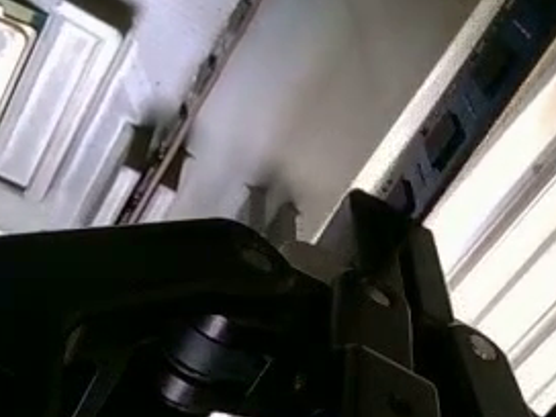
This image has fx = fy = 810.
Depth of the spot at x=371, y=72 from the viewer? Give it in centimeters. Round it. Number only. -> 21
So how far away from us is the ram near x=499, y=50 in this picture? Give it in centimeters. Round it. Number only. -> 14
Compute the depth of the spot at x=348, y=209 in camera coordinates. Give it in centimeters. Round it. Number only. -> 15
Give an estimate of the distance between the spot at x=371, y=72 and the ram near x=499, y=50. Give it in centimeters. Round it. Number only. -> 7
